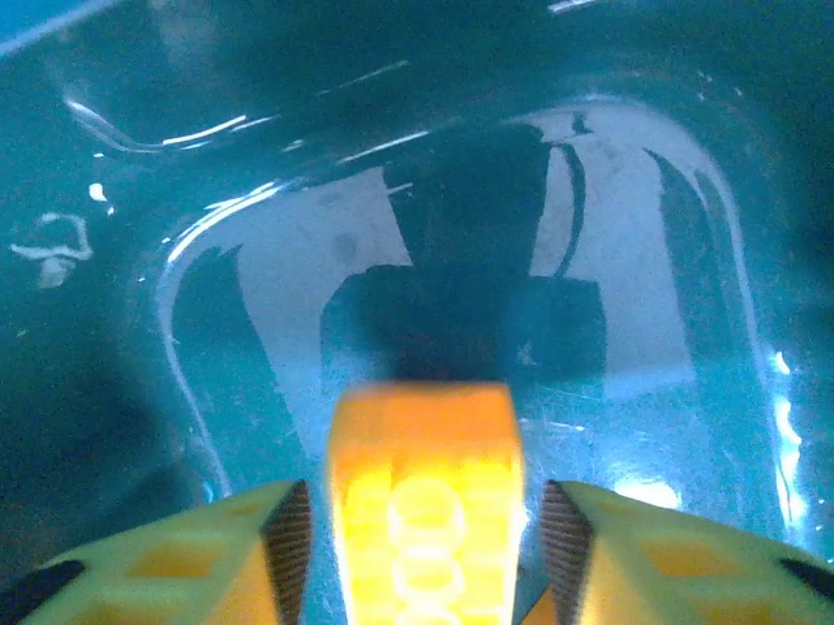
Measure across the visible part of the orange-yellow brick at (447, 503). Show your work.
Real size ≈ 3.2 cm
Opposite edges: (331, 503), (523, 503)
Size in the image = 523 - 331 = 192 px
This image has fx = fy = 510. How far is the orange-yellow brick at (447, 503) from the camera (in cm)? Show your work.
Distance from the camera = focal length · real size / size in the image = 510 · 3.2 / 192 = 8.5 cm
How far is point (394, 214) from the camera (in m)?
0.103
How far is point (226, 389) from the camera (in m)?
0.119
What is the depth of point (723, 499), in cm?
11.4
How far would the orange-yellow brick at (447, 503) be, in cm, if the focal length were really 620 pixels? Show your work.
Distance from the camera = focal length · real size / size in the image = 620 · 3.2 / 192 = 10.3 cm
